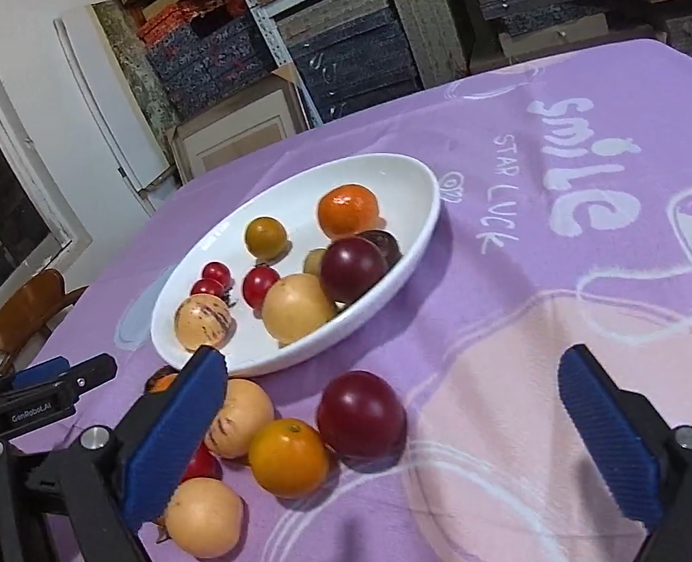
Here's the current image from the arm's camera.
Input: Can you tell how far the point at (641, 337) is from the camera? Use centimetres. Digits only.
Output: 16.4
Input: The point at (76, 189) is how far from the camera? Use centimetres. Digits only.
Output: 130.1
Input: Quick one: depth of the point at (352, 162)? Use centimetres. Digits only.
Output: 39.7
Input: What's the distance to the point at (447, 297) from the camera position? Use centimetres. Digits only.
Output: 25.1
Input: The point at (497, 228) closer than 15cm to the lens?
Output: no
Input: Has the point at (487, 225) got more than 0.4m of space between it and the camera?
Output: no
